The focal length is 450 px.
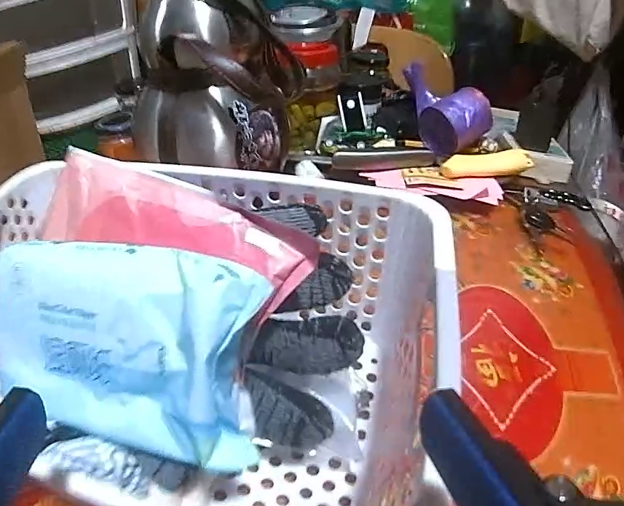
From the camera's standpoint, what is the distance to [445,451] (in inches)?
3.89

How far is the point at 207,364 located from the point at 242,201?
148 mm

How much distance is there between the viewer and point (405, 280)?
0.275 meters

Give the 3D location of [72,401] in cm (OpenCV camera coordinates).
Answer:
(-11.1, 7.1, 18.1)

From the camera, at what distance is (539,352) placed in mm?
328

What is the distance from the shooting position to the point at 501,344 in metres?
0.335

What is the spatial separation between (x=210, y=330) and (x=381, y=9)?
36.38 inches

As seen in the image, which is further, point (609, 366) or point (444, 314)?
point (609, 366)

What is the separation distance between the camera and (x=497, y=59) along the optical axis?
36.58 inches

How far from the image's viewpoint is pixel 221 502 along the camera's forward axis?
219mm

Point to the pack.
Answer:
(122,329)

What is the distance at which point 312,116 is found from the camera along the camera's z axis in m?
0.526

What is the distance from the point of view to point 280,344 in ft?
0.686

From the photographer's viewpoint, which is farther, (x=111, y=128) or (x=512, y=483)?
(x=111, y=128)

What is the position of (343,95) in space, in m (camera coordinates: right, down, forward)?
(0.043, -0.191, 0.522)

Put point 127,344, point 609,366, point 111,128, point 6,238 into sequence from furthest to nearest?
1. point 111,128
2. point 609,366
3. point 6,238
4. point 127,344

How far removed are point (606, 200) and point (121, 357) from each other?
0.758 metres

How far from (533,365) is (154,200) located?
0.300 metres
